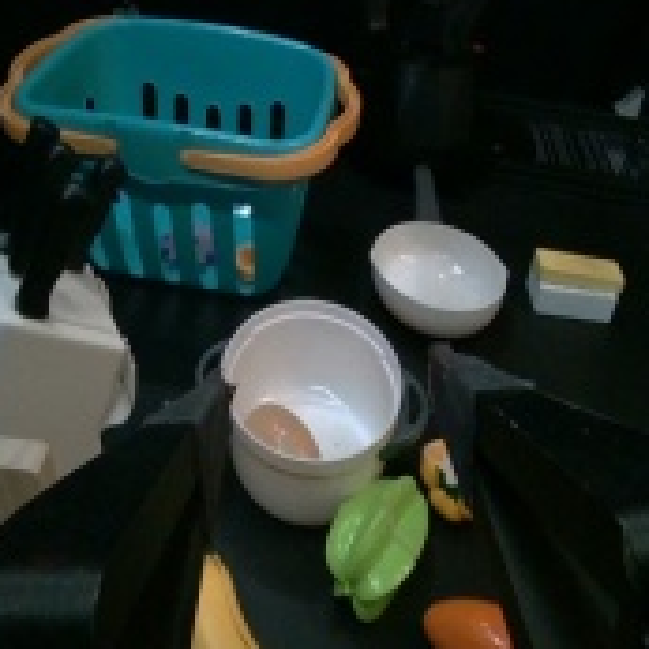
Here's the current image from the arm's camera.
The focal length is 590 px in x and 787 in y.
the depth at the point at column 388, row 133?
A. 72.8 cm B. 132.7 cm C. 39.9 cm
A
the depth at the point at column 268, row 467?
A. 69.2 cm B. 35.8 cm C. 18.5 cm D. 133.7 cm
B
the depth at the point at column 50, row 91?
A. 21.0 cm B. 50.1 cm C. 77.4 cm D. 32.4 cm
B
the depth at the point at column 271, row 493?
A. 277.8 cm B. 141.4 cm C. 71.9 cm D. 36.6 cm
D
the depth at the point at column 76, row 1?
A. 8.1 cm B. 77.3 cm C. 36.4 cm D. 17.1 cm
B
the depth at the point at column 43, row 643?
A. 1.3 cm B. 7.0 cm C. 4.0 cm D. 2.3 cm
B
